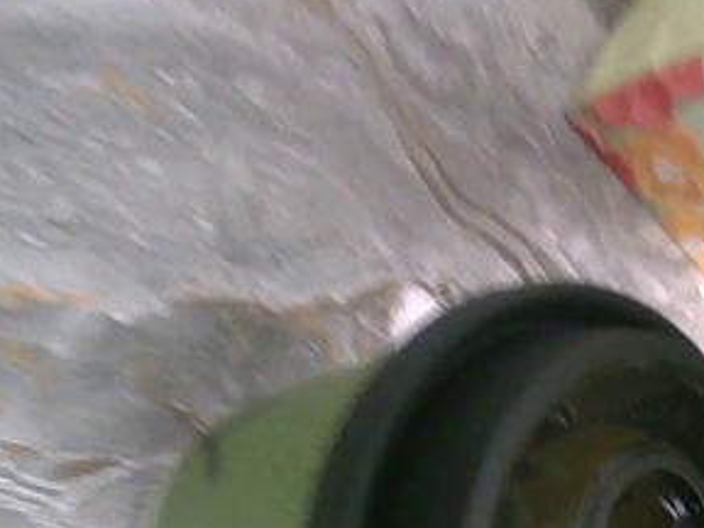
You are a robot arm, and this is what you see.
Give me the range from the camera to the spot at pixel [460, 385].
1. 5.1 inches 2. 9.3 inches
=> 1
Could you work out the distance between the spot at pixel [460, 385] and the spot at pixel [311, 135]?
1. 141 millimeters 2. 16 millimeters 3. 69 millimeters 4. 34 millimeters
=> 1
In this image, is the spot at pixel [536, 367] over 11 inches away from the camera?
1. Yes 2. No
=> 2
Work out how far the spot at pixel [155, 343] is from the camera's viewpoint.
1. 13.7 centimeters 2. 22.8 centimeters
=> 2
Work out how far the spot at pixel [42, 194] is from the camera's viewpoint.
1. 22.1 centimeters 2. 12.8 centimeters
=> 1
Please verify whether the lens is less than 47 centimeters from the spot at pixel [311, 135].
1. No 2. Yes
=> 2
